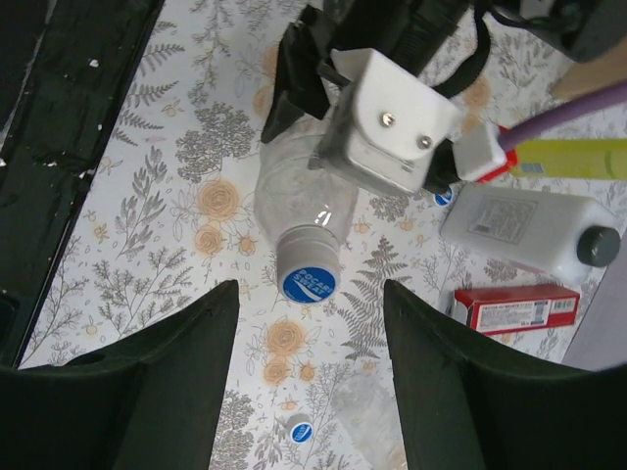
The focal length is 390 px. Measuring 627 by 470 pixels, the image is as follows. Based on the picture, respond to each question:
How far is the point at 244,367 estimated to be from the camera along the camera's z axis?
0.426m

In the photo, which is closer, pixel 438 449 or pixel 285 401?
pixel 438 449

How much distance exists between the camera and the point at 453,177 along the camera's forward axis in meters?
0.166

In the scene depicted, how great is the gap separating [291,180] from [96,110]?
0.239 m

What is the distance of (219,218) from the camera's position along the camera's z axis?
1.259 feet

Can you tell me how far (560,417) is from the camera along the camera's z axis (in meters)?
0.047

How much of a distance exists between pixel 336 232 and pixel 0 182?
1.010ft

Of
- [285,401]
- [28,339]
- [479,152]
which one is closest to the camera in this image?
[479,152]

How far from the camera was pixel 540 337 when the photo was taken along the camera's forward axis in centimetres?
58.2

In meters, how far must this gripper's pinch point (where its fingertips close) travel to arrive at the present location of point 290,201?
0.059

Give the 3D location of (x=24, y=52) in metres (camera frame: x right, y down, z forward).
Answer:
(-0.231, -0.149, 0.304)

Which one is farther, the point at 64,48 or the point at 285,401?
the point at 285,401

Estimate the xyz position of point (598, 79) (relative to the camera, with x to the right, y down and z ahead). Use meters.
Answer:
(0.331, -0.186, 0.443)

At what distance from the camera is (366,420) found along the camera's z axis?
50.0cm

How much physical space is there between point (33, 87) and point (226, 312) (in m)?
0.310

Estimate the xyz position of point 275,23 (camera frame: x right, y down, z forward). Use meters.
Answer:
(-0.036, -0.206, 0.363)

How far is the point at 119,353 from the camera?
0.254 feet

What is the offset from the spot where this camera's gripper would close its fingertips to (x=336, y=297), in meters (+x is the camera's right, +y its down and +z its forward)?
(0.028, 0.048, 0.297)

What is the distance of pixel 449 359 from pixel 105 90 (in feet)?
1.190

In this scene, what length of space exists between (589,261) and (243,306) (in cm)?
32.5

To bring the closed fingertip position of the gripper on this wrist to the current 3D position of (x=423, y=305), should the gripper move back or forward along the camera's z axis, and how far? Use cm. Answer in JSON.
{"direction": "back", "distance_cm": 3.5}

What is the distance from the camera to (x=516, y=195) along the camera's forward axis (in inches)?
15.57

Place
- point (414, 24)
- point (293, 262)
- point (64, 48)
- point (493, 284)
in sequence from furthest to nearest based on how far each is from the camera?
point (493, 284), point (64, 48), point (414, 24), point (293, 262)

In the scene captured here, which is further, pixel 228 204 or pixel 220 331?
pixel 228 204

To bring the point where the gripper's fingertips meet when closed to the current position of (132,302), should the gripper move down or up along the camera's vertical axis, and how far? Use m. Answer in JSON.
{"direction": "down", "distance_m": 0.042}

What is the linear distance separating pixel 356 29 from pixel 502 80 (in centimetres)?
33.9

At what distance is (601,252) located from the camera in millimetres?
317
